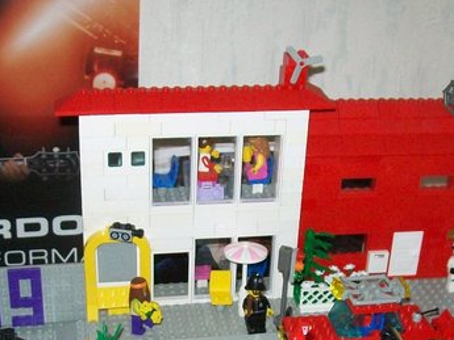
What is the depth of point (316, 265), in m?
0.67
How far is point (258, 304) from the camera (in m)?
0.63
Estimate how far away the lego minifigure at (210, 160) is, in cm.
64.3
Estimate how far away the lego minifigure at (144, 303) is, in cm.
64.2
